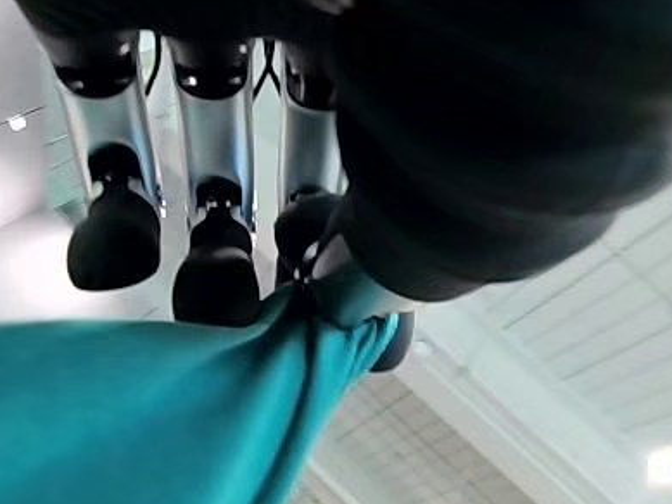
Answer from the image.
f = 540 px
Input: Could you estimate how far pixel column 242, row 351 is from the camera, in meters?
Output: I'd say 0.130 meters.
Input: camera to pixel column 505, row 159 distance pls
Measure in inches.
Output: 2.7 inches from the camera.
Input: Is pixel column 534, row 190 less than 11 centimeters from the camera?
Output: Yes
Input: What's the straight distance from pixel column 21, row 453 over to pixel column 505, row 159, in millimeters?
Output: Straight line: 99 millimeters.
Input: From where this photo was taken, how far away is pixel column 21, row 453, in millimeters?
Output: Depth: 97 millimeters.
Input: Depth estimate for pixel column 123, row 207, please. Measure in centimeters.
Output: 14.6 centimeters or so.
